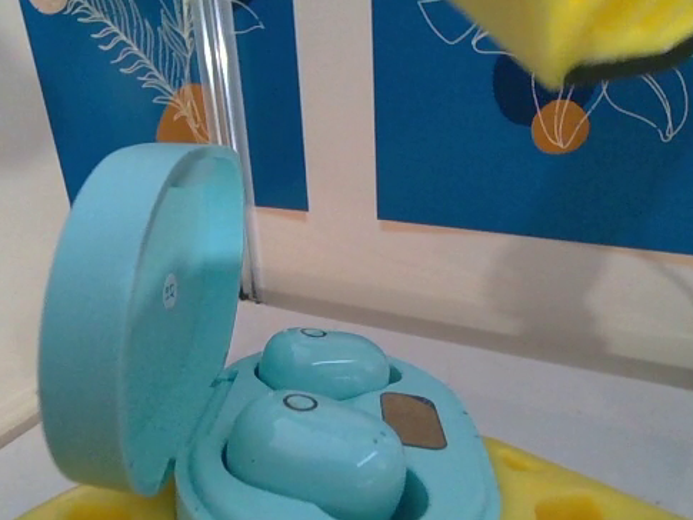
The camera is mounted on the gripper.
From where this photo was taken, how far away is the point at 646,25?
[A] 79 mm
[B] 158 mm
=> [A] 79 mm
Looking at this photo, is the point at 245,129 farther from the camera than the point at 520,286?
[A] No
[B] Yes
=> [B] Yes
how far is it the point at 232,282 to the point at 517,397
[A] 315 mm
[B] 176 mm
[C] 564 mm
=> [C] 564 mm
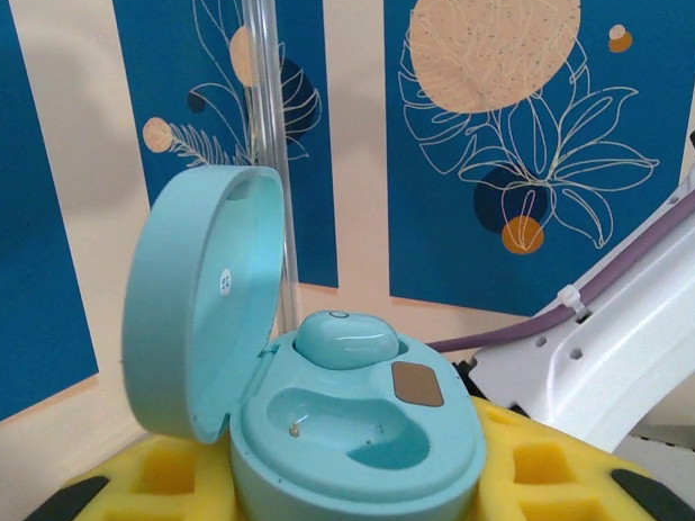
From where this photo was taken, how far away is the light blue charging case located at 362,442?
[A] 27 mm
[B] 45 mm
[C] 75 mm
=> [C] 75 mm
Looking at this photo, is the point at 533,42 farther from the camera than the point at 109,508?
[A] Yes
[B] No
=> [A] Yes
how far is it the point at 399,54 to the point at 416,201
[A] 395 mm
[B] 237 mm
[C] 142 mm
=> [B] 237 mm
